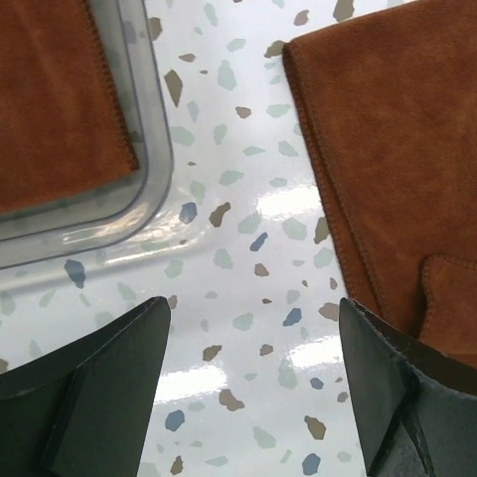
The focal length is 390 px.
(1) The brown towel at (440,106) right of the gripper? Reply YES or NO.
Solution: YES.
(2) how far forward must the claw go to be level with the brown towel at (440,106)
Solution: ~0.172 m.
